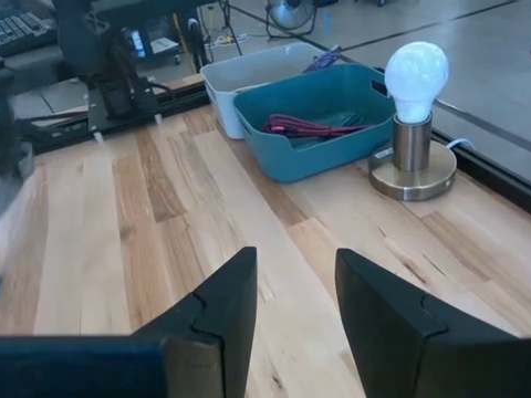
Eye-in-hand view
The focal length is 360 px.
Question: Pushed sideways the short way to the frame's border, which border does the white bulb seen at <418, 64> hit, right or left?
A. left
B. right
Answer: B.

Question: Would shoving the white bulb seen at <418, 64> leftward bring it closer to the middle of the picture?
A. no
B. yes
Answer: B.

